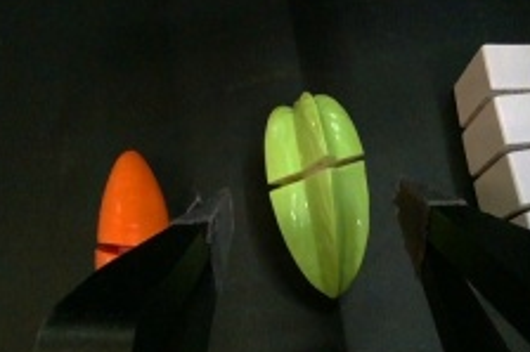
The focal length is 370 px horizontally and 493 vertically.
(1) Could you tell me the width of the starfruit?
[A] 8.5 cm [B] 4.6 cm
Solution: [B]
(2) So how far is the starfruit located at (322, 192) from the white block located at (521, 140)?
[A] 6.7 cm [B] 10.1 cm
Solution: [B]
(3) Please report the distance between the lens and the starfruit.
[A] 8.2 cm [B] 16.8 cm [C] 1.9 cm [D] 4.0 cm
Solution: [B]
